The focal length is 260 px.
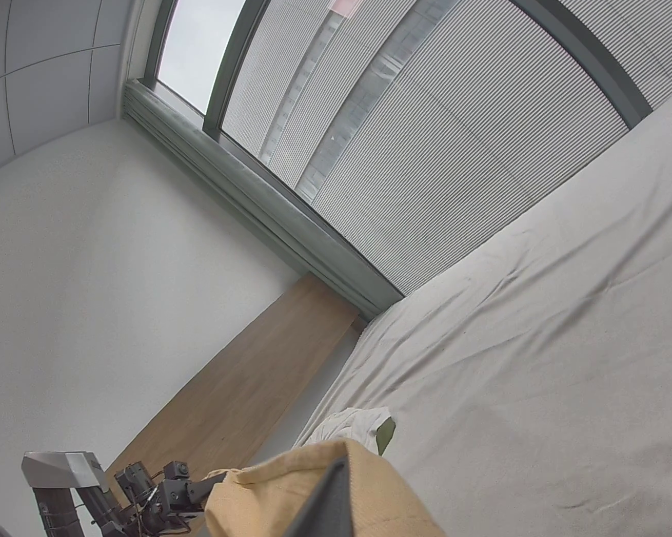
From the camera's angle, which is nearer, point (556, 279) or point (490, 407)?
point (490, 407)

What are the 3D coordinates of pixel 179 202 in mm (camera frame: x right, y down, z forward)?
(-960, -434, 1538)

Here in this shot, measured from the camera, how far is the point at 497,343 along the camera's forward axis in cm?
43.6

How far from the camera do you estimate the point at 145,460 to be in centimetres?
67.8

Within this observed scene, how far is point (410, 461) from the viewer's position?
1.220 ft

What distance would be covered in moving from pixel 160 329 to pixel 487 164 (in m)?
1.560

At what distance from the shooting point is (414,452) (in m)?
0.385

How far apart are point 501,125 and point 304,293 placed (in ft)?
4.017

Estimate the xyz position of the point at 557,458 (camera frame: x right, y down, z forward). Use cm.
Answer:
(23.9, 19.4, 17.9)

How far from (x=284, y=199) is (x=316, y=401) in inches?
41.32

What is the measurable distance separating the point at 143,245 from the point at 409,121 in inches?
55.58

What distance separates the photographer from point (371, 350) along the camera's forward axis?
1072 millimetres

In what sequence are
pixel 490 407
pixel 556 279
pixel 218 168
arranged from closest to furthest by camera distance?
pixel 490 407 → pixel 556 279 → pixel 218 168

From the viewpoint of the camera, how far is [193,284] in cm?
127.0

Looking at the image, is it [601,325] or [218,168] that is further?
[218,168]

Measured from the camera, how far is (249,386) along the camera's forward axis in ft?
3.375

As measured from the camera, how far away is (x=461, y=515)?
21.4cm

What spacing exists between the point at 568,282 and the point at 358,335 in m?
1.267

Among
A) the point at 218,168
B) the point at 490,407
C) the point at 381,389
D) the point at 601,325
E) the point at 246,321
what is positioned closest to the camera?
the point at 601,325

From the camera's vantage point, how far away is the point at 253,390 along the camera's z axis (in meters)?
1.024

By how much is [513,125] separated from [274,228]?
1.244m

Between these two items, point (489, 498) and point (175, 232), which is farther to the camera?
point (175, 232)

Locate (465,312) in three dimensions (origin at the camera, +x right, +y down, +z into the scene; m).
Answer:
(0.341, 0.109, 0.647)
